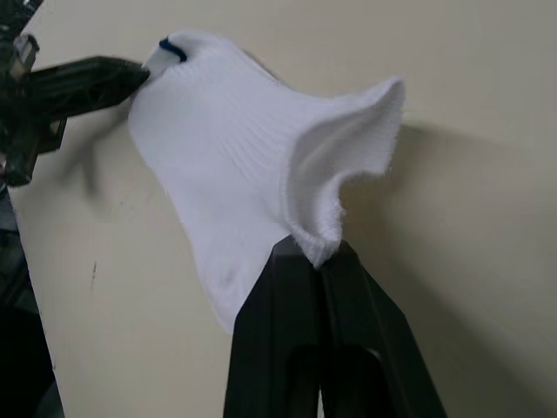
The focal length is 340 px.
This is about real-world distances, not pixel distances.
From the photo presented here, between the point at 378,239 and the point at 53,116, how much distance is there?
0.210 metres

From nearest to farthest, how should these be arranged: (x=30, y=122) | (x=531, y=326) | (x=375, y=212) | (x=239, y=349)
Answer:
1. (x=239, y=349)
2. (x=531, y=326)
3. (x=375, y=212)
4. (x=30, y=122)

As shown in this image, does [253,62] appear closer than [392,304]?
No

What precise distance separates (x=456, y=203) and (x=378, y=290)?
47 mm

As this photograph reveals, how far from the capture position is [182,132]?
0.596ft

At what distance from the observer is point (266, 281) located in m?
0.071

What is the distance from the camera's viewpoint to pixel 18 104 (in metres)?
0.196

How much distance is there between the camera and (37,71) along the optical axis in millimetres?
203

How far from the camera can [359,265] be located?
0.245ft

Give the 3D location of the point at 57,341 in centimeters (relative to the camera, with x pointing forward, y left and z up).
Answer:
(18.2, 12.0, -7.2)

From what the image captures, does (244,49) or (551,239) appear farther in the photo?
(244,49)

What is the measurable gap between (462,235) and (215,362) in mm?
93

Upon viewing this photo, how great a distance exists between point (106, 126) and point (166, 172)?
10.0 centimetres

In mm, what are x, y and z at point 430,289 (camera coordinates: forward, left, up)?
(95, -42, -23)

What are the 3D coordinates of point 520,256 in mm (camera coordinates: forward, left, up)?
(87, -63, -13)

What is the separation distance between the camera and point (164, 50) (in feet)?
0.677

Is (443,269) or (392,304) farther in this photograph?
(443,269)

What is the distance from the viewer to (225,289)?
125 mm

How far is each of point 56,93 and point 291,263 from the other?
0.659 feet

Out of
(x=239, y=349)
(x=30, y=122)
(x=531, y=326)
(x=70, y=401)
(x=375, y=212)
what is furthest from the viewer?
(x=30, y=122)

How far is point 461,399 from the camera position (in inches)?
3.30

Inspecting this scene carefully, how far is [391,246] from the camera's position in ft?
0.338

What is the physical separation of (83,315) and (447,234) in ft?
0.584
